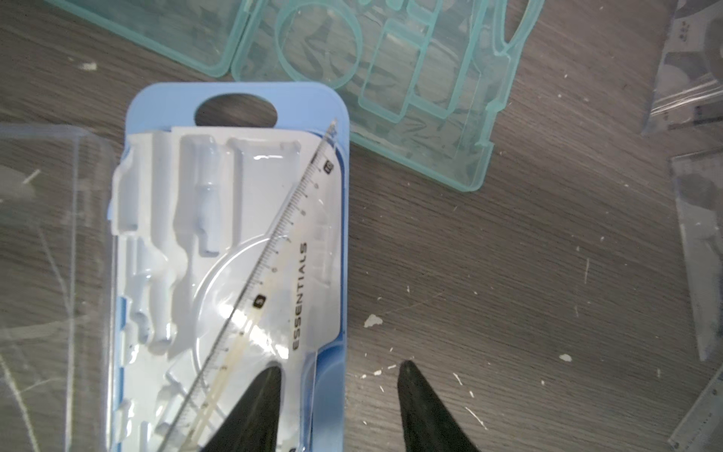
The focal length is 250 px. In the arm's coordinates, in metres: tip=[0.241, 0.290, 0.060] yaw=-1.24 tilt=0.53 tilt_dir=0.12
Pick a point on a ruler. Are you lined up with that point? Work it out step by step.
Ruler: pixel (189, 427)
Spot straight below the gripper: (341, 329)
Offset right in the image: about -0.067 m
Offset up in the image: about -0.030 m
Image right, in the arm's axes = (cos(yaw), sin(yaw)) = (cos(-1.24), sin(-1.24)) = (0.325, -0.946)
Image up, in the arm's axes = (-sin(yaw), cos(yaw)) = (0.946, 0.325)
Move = offset right * image right + offset up * image up = -0.067 * (0.325, -0.946) + (-0.030) * (0.946, 0.325) = (-0.050, 0.054) m
Target = tip + move = (0.241, 0.290) + (-0.050, 0.054) = (0.191, 0.344) m
Length of the move = sqrt((-0.050)^2 + 0.054^2) = 0.074 m
Lined up (within 0.02 m)? 0.074 >= 0.02, so no
